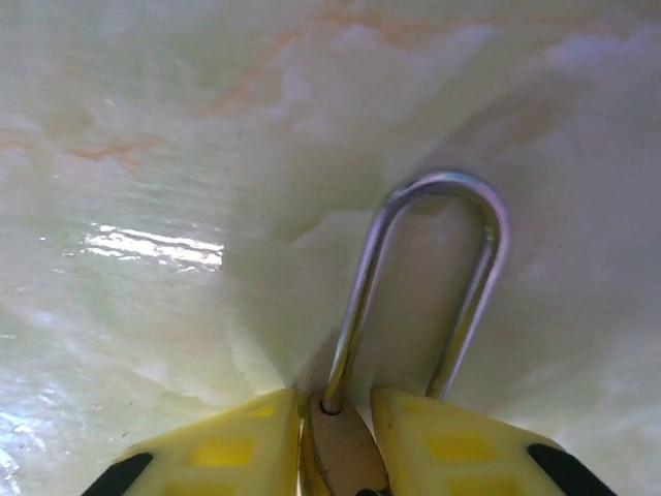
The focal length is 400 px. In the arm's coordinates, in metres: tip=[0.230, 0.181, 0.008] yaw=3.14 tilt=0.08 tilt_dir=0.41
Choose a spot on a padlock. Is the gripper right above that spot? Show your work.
Padlock: pixel (355, 320)
Going straight down, the gripper lands at: (341, 406)
Gap right in the picture ≈ 0.004 m
Gap up in the picture ≈ 0.025 m
Picture right, in the arm's axes = (cos(yaw), sin(yaw)) = (cos(3.14), sin(3.14)) = (-1.000, 0.002)
Picture up, in the arm's axes = (-sin(yaw), cos(yaw)) = (-0.002, -1.000)
Move = gap right × picture right + gap up × picture up = 0.004 × (-1.000, 0.002) + 0.025 × (-0.002, -1.000) = (-0.004, -0.025) m
Goal = tip + move = (0.230, 0.181) + (-0.004, -0.025) = (0.226, 0.156) m
Distance to move = √((-0.004)² + (-0.025)²) = 0.025 m
Lined up (within 0.02 m)? 0.025 ≥ 0.02, so no
